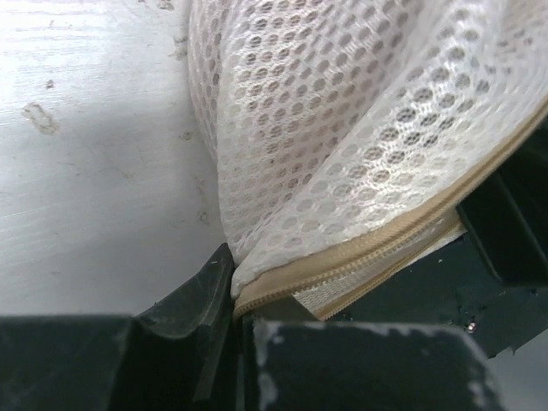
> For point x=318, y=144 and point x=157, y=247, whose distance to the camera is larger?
point x=157, y=247
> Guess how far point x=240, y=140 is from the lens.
approximately 109mm
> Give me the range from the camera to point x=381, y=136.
approximately 79mm
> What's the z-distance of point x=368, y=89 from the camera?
approximately 92mm
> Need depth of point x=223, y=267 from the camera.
approximately 111mm
